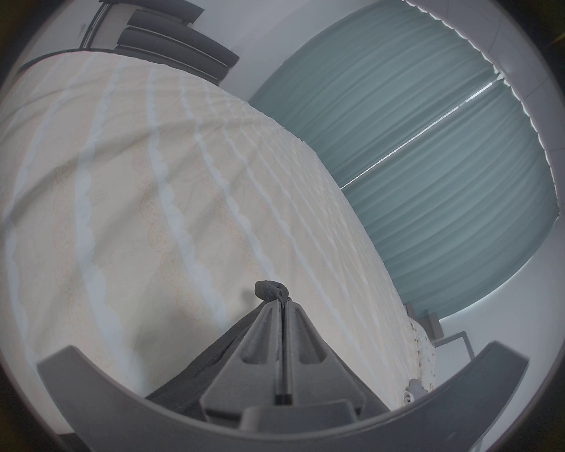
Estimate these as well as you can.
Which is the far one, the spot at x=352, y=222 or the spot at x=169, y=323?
the spot at x=352, y=222

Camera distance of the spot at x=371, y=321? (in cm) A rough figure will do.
around 32 centimetres

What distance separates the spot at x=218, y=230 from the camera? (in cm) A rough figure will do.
around 15 centimetres

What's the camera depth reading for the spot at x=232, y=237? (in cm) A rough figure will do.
around 16 centimetres

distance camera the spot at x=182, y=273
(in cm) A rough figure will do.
around 11 centimetres

